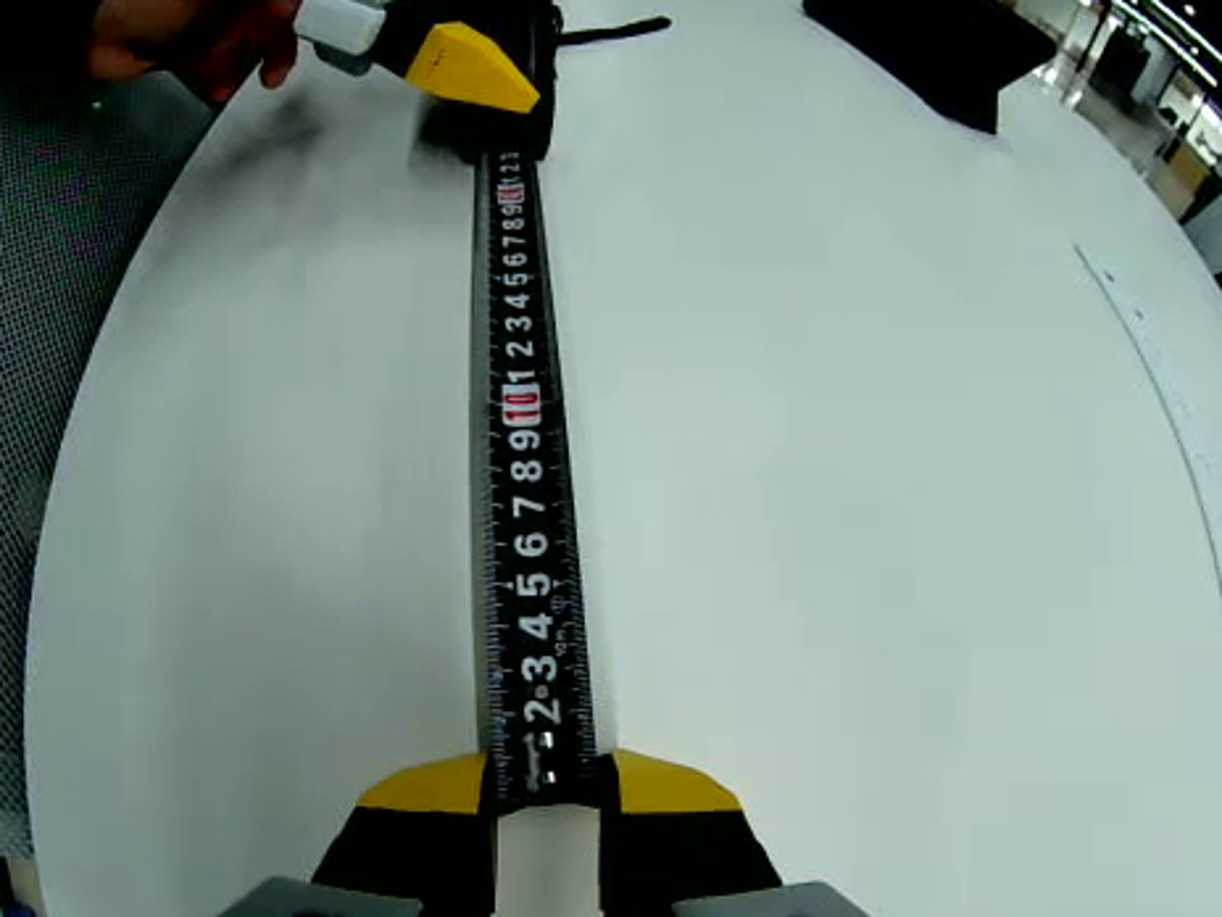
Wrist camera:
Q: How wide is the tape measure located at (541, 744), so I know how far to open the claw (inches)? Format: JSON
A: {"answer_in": 0.9}
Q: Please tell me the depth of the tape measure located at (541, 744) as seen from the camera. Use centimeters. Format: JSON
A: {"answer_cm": 10.5}
